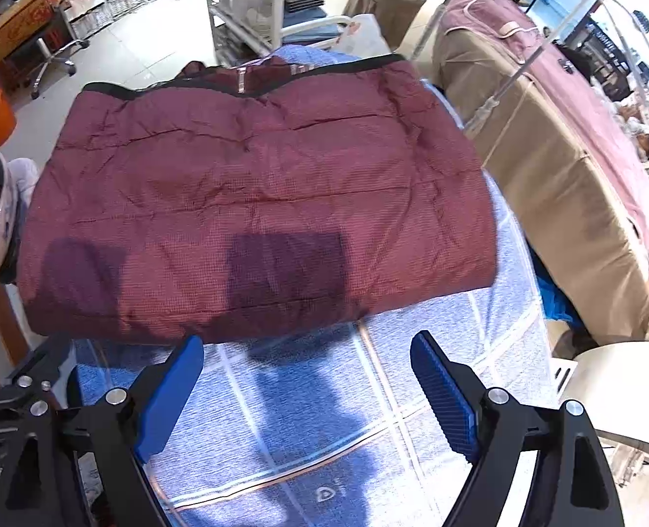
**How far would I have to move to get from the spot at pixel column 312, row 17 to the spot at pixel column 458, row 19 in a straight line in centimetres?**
approx 49.2 cm

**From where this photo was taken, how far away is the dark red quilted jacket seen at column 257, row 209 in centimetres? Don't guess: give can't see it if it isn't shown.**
I'd say 23.1 cm.

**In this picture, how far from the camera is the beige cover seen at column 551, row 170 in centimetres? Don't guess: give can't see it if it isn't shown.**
The depth is 71.8 cm.

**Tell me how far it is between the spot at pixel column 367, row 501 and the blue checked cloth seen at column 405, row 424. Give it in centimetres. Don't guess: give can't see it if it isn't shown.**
12.5 cm or so.

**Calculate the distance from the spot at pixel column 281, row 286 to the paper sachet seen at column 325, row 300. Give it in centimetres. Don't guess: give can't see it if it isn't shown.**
can't see it

